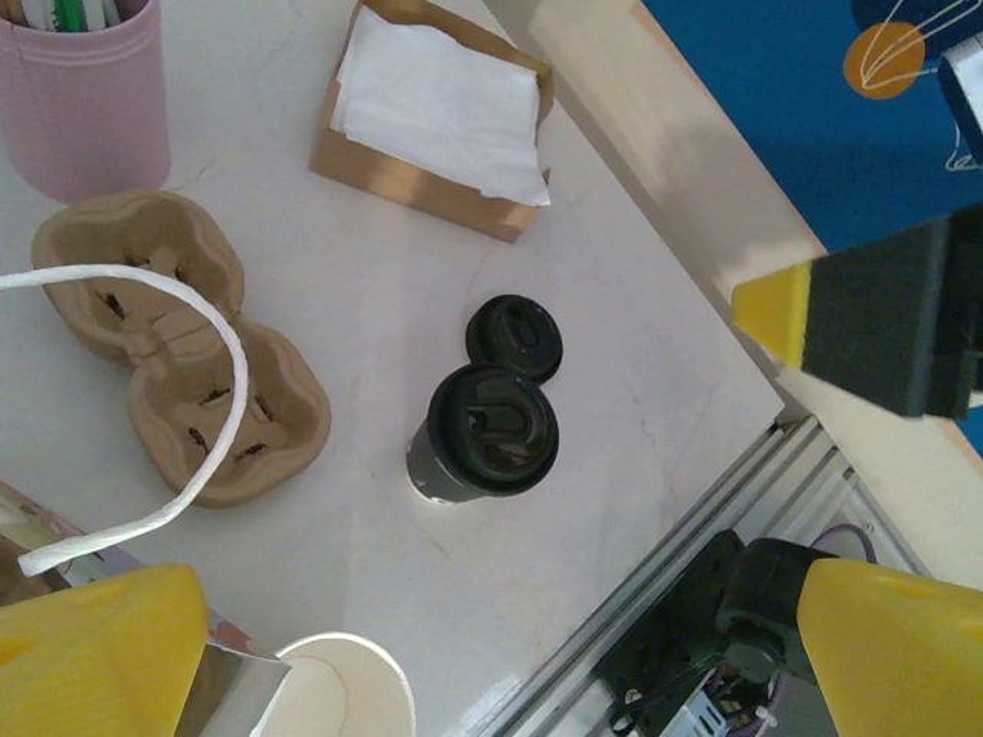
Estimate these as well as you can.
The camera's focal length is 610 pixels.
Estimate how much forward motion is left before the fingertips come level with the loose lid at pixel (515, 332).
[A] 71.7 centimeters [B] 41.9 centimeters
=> [B] 41.9 centimeters
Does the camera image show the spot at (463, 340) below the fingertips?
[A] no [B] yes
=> [A] no
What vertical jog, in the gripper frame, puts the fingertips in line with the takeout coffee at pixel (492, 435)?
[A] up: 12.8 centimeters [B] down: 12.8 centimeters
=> [B] down: 12.8 centimeters
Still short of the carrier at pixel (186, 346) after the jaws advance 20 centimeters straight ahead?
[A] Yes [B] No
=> [A] Yes
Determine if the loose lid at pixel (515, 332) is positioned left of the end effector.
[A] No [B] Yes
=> [A] No
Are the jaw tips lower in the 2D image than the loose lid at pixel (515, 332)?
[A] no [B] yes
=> [B] yes
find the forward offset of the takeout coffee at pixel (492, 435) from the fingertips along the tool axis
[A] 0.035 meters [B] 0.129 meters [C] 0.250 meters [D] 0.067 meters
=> [C] 0.250 meters
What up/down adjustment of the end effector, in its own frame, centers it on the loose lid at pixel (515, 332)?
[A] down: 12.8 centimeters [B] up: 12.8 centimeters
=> [A] down: 12.8 centimeters
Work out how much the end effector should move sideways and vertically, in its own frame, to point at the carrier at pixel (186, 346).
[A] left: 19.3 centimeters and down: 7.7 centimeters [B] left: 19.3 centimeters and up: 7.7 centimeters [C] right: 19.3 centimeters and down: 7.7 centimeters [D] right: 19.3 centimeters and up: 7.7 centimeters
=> [A] left: 19.3 centimeters and down: 7.7 centimeters
